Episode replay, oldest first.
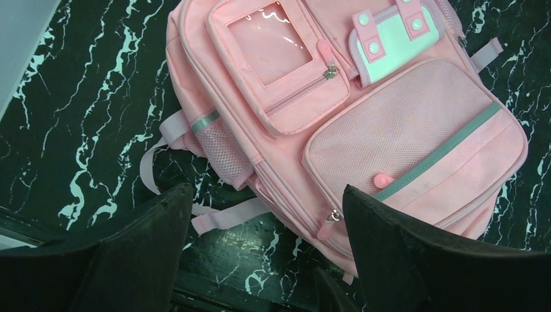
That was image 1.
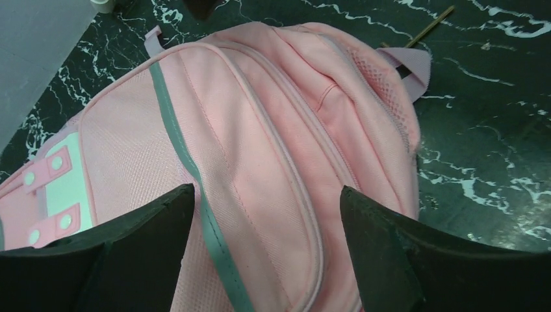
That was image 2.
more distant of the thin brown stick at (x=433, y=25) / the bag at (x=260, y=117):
the thin brown stick
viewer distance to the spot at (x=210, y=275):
14.5 centimeters
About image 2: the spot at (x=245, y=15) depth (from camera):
34.0 centimeters
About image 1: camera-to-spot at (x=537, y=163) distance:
45.5 centimeters
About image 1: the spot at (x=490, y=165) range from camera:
27.0 centimeters
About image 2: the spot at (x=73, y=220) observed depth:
22.4 centimeters
